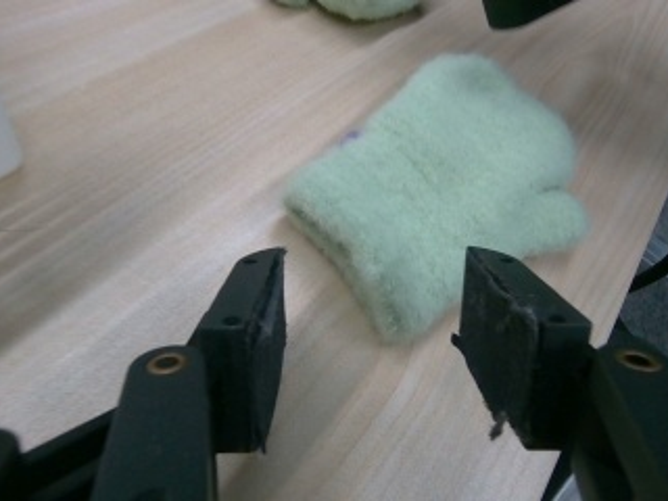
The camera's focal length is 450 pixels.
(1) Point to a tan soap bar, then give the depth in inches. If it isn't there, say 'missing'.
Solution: missing
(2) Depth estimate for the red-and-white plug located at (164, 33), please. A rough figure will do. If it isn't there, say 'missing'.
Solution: missing
